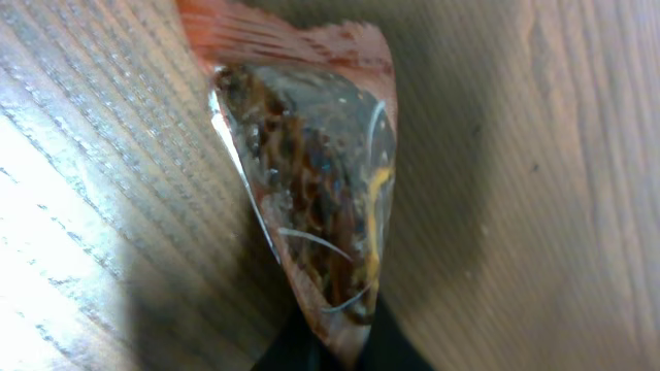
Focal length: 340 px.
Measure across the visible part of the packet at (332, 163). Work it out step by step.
Actual span ≈ 3.5 cm
Endpoints: (246, 189), (395, 145)
Apparent span = √((395 - 246)² + (189 - 145)²) = 155 px
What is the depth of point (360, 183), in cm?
6.7
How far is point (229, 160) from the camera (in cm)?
8.3
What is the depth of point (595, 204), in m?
0.157
